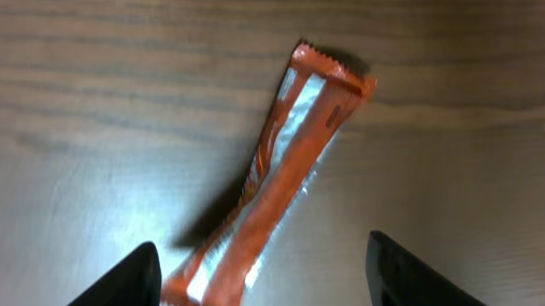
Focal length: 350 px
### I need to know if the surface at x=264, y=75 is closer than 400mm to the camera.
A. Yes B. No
A

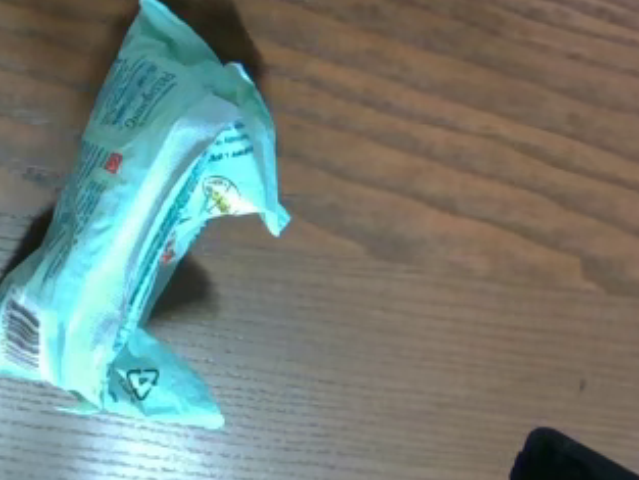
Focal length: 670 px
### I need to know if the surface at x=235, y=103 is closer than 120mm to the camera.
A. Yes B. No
B

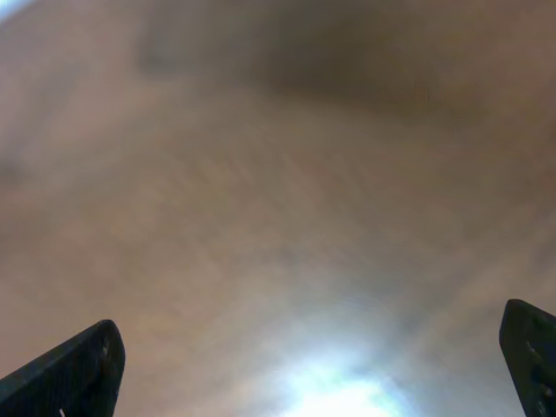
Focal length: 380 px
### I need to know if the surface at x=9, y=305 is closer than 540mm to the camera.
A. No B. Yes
B

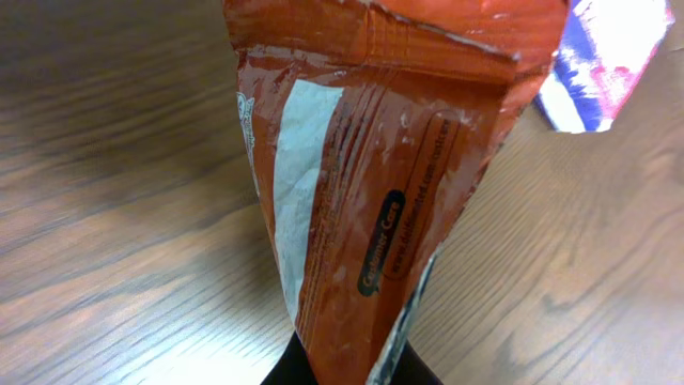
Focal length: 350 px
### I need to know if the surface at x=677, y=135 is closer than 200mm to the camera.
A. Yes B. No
B

